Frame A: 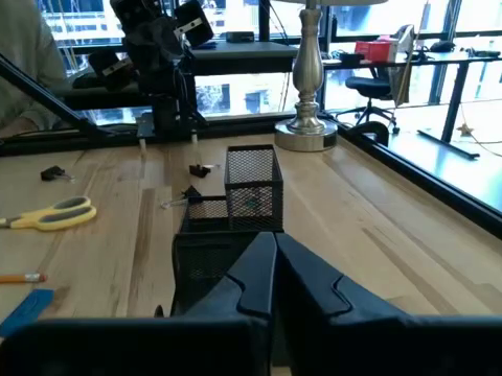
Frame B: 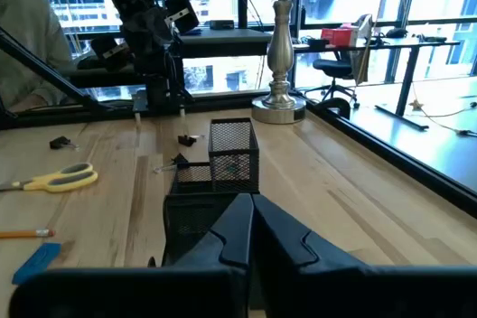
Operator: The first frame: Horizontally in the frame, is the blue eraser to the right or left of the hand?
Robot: left
